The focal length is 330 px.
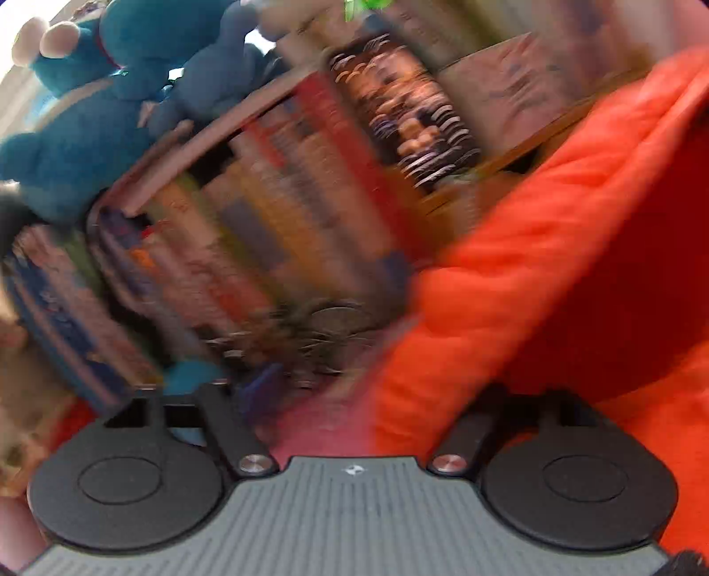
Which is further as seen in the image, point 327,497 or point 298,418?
point 298,418

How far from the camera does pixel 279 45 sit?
10.15 inches

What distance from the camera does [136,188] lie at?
23.4 cm

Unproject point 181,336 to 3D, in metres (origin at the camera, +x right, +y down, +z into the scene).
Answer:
(-0.156, 0.047, 0.269)

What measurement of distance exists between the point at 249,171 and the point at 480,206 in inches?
7.91

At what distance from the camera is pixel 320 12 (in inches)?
9.79

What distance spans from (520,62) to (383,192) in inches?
7.69

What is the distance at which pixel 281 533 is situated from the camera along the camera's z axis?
40mm

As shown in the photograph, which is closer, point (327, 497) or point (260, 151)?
point (327, 497)

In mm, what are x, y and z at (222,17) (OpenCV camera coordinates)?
(-119, -242, 207)

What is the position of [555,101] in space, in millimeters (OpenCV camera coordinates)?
(206, -187, 253)

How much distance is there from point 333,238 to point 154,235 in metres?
0.162

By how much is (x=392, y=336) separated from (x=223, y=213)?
0.189m

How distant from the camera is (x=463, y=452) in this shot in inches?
2.44

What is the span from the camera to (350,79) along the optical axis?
0.863ft

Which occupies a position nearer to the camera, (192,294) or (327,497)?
(327,497)

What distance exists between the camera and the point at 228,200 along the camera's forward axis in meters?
0.268

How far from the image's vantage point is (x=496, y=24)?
26.8 centimetres

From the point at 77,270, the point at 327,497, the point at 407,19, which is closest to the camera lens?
the point at 327,497

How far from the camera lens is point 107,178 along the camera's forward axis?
8.72 inches

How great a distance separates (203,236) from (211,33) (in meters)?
0.193

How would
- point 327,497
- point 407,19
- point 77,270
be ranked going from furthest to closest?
point 407,19
point 77,270
point 327,497

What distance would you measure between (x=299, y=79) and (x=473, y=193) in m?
0.181
